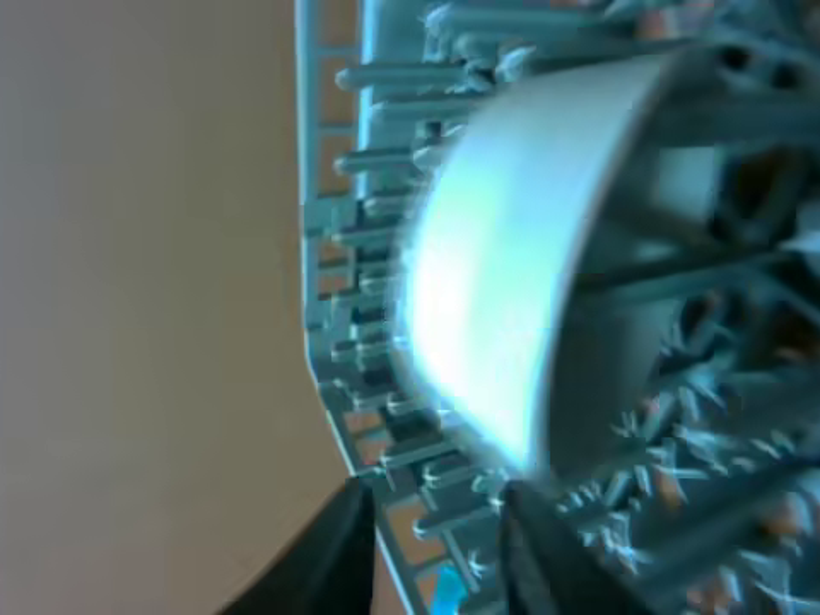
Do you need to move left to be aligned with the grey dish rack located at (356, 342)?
yes
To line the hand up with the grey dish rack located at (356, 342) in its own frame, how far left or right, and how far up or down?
7.3 cm to the left, then 16.1 cm down
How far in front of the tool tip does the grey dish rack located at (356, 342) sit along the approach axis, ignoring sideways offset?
35.8 cm
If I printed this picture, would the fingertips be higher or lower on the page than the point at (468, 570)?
higher
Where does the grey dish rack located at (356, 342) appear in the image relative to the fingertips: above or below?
above
